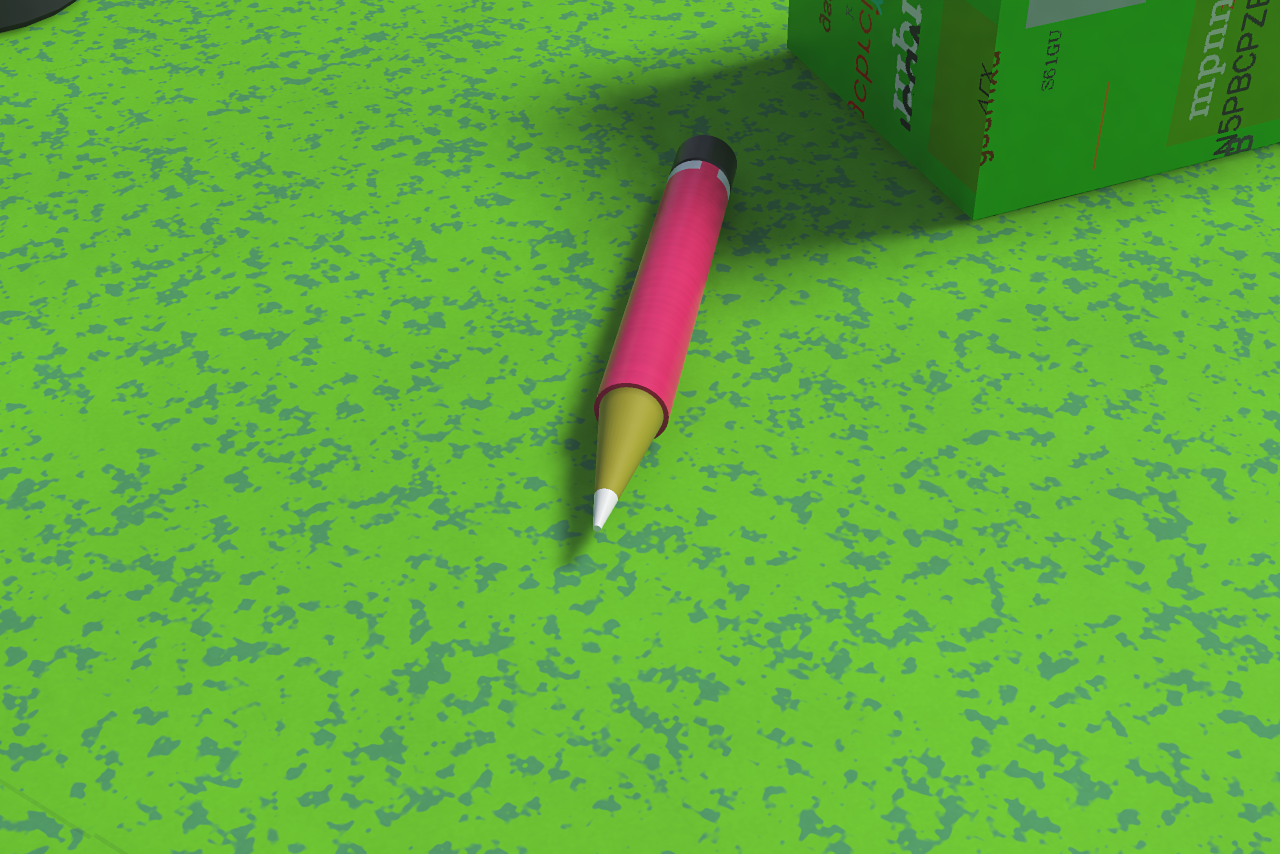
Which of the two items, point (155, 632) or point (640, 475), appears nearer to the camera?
point (155, 632)

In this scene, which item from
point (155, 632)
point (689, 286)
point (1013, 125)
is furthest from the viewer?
point (1013, 125)

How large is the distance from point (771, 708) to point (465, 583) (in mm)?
47

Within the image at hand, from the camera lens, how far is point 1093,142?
11.98 inches

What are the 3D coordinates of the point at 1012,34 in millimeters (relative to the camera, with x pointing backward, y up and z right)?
(-282, 65, 62)

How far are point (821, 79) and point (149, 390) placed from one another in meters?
0.151

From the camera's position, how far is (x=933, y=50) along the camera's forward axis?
301mm

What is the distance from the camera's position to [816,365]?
0.273 meters

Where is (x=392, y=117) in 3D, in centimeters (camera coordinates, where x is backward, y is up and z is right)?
(-33.7, 6.1, -4.9)

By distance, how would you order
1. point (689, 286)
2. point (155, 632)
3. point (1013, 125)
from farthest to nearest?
1. point (1013, 125)
2. point (689, 286)
3. point (155, 632)

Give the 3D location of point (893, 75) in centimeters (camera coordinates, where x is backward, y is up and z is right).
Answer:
(-31.7, 6.5, 4.7)

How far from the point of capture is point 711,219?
0.290m

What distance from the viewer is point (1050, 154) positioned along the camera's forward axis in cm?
30.2

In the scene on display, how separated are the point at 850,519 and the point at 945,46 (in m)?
0.098

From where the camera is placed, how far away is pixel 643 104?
1.115 feet

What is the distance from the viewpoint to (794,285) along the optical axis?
0.952ft

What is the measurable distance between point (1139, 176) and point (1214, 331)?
0.047 m

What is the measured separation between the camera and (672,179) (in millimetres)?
299

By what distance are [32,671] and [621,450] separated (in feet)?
0.277

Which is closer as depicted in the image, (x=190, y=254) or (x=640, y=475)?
(x=640, y=475)

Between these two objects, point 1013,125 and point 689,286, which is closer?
point 689,286

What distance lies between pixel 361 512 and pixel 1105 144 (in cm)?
15.1

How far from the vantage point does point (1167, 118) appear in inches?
12.13
